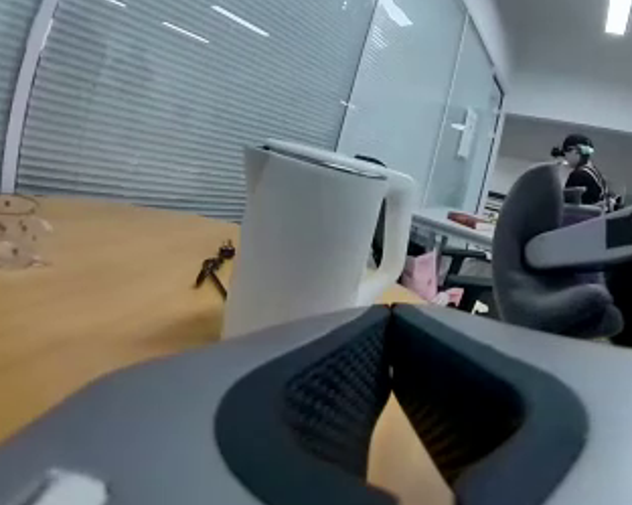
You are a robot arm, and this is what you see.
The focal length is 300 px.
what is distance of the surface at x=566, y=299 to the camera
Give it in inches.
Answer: 6.0
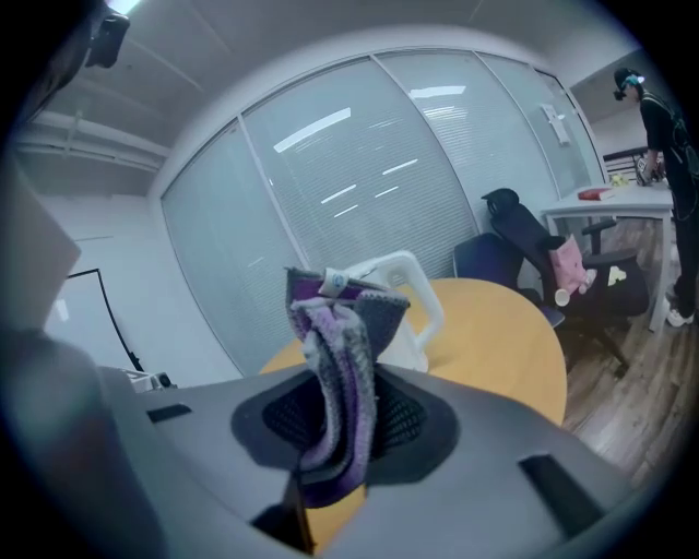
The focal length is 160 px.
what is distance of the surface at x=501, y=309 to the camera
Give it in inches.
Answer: 13.5
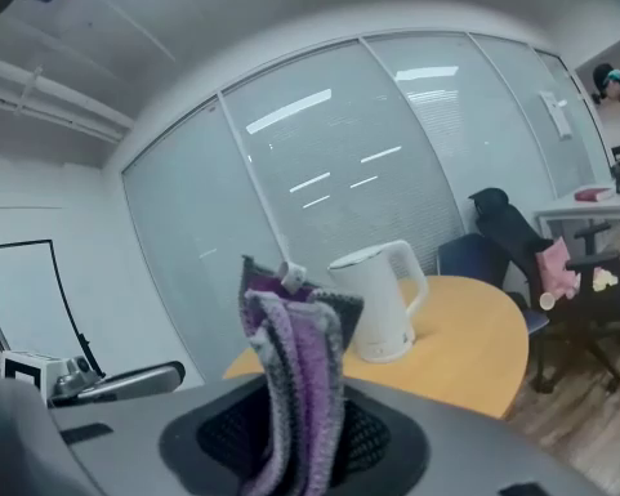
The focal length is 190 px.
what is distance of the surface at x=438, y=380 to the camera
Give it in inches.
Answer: 10.8
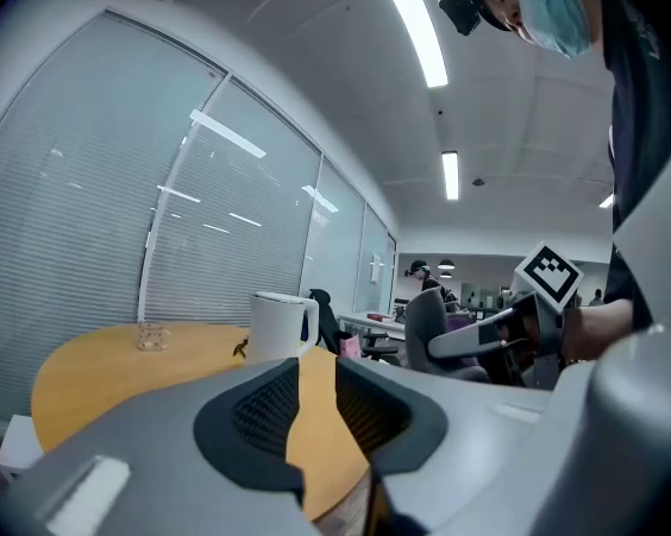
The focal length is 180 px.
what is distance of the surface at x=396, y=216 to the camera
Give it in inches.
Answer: 162.4
